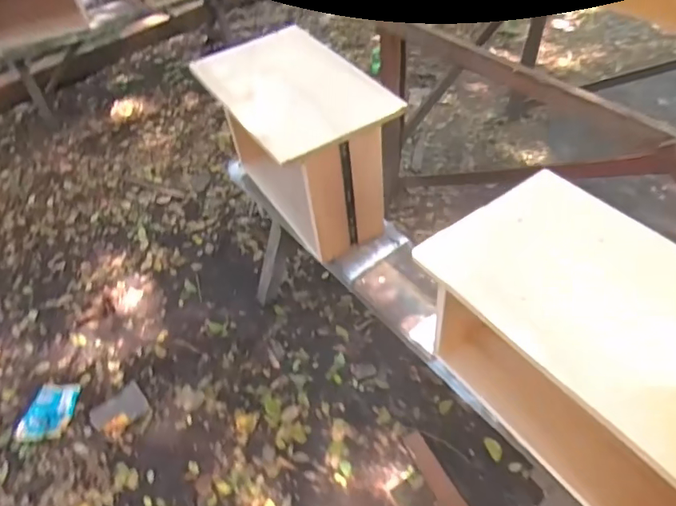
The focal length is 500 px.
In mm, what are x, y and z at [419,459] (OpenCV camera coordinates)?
(215, 543, 1310)

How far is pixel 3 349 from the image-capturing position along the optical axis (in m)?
1.602

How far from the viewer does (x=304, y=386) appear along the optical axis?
1491mm

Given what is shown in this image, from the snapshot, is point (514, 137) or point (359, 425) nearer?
point (359, 425)

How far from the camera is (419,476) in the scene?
1277 millimetres

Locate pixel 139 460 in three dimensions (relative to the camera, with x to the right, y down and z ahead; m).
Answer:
(-0.540, 0.564, 1.354)

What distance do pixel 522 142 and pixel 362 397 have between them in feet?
4.159

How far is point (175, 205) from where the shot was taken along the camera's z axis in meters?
1.961

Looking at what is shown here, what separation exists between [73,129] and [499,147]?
1.846 meters

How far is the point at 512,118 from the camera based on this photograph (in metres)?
2.145

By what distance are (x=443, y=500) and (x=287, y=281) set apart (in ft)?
2.724

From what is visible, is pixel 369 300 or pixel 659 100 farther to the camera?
pixel 659 100

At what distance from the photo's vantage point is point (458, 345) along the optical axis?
1.090 m

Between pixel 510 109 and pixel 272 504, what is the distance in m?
1.789

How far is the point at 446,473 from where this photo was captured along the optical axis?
50.54 inches

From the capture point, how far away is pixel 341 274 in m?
1.251

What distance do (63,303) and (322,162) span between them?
1133 mm

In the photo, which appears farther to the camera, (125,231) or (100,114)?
(100,114)

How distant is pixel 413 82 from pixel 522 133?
573mm

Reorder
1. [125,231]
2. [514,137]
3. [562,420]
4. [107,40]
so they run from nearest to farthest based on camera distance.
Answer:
1. [562,420]
2. [125,231]
3. [514,137]
4. [107,40]

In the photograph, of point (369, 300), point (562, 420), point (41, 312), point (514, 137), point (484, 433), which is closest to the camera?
point (562, 420)

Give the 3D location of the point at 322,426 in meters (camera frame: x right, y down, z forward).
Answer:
(-0.044, 0.490, 1.405)

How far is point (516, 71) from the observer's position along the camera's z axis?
1.180 metres
